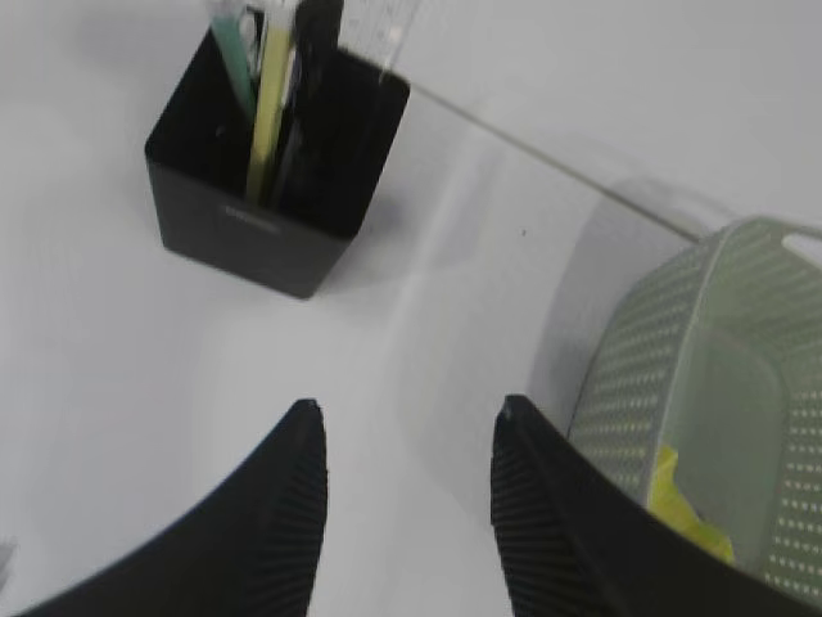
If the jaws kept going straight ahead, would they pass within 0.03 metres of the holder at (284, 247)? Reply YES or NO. NO
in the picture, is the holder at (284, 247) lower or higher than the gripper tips higher
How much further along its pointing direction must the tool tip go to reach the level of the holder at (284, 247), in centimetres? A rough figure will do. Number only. 12
